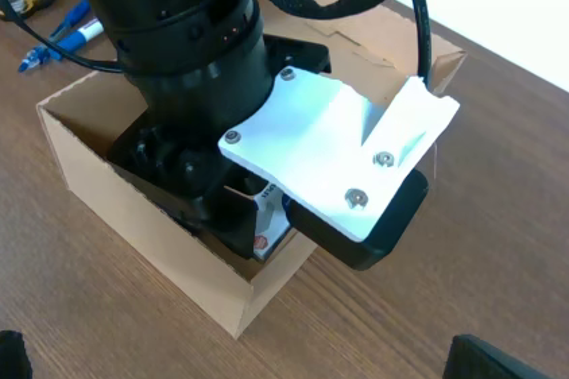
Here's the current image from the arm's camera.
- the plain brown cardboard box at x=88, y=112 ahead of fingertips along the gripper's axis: 25.2cm
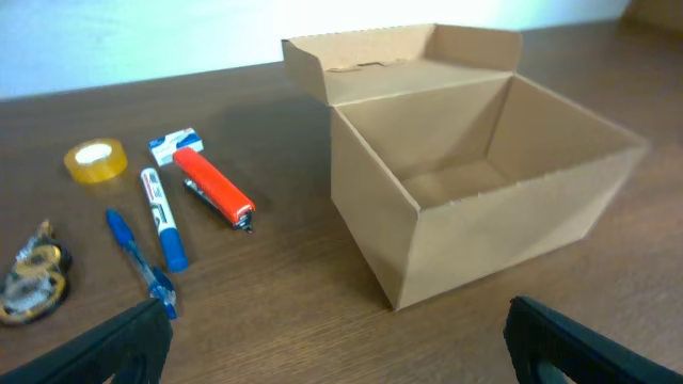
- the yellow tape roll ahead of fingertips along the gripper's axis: 25.9cm
